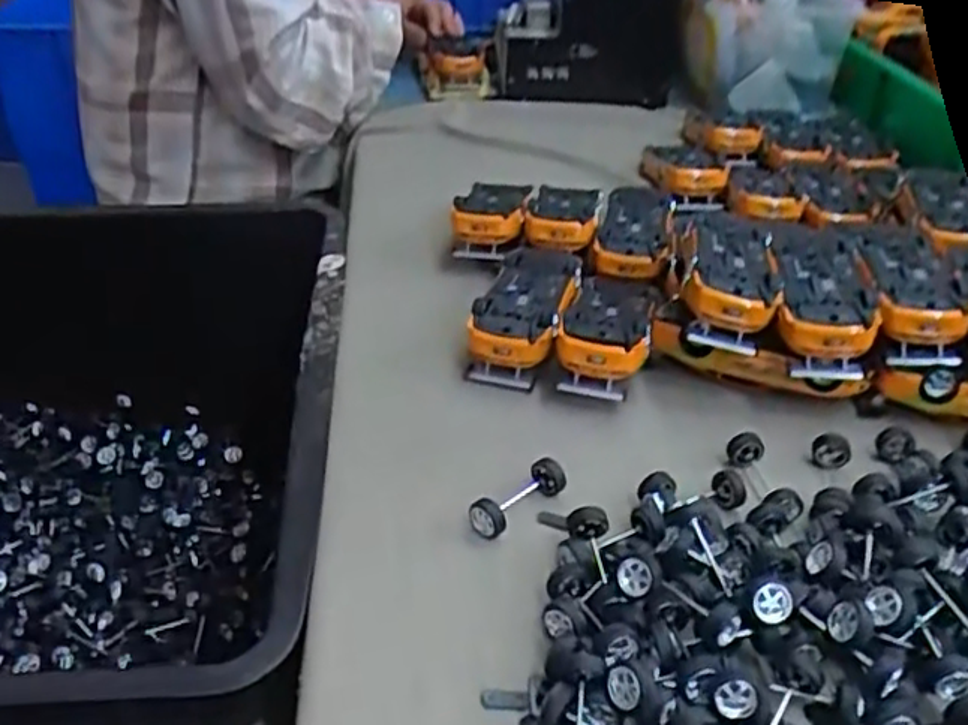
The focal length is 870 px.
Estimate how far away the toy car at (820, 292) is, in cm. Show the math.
Endpoints: (826, 229), (826, 380)
Actual size ≈ 9.4 cm
Apparent size = 380 − 229 = 151 px
Depth = focal length × actual size / apparent size = 870 × 9.4 / 151 = 54.2 cm
